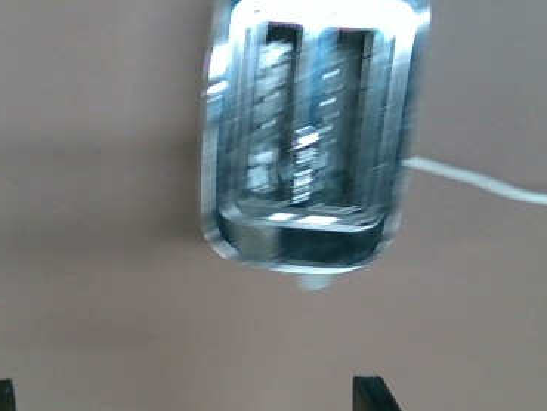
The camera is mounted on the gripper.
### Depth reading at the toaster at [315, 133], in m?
0.442

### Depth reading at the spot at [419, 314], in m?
0.668

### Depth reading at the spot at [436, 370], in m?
0.686

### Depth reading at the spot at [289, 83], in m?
0.432

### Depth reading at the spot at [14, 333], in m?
0.654

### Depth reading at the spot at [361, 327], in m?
0.669

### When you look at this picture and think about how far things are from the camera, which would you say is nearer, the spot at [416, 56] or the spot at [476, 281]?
spot at [416, 56]

